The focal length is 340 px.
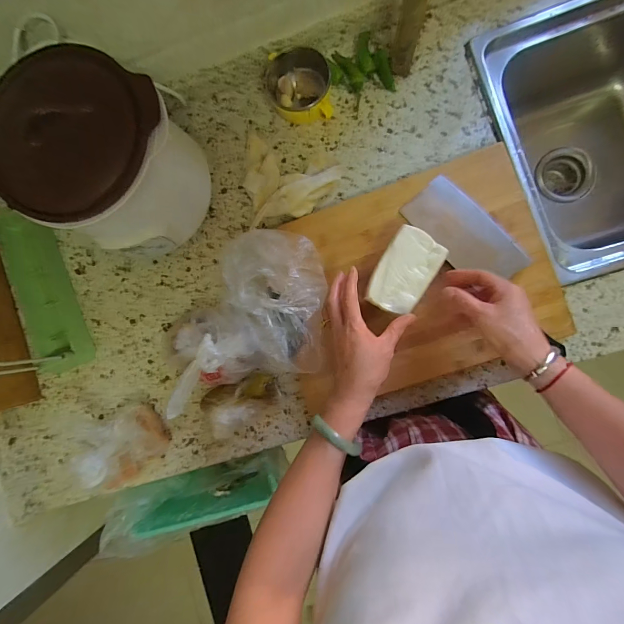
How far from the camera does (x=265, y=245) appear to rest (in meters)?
0.469

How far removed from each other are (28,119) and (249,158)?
28.8 centimetres

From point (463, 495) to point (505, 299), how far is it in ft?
0.682

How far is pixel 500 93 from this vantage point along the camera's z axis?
1.736 feet

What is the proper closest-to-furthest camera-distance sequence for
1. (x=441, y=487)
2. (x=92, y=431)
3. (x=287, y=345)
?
(x=441, y=487), (x=287, y=345), (x=92, y=431)

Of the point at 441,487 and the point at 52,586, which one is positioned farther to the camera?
the point at 52,586

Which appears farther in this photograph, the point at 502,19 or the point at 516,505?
the point at 502,19

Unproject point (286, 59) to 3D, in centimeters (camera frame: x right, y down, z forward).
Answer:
(-3.8, -37.5, 51.3)

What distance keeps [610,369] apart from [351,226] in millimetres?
1231

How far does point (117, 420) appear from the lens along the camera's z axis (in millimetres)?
531

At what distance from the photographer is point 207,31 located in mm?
483

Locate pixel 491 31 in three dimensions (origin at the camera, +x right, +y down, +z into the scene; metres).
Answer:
(0.273, -0.426, 0.524)

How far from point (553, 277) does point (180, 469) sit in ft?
2.094

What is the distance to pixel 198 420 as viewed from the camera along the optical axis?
22.03 inches

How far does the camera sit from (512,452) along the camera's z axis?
1.063 feet

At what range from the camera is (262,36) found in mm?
513

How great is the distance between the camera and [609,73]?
657 millimetres

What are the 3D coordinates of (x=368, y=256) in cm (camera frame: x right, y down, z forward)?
(8.5, -8.3, 51.6)

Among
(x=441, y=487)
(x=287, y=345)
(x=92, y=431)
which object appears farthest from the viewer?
(x=92, y=431)

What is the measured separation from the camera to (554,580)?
18.2 cm

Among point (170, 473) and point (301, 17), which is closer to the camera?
point (301, 17)

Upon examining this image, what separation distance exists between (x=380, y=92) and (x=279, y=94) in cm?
15.9

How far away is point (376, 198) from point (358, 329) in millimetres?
224
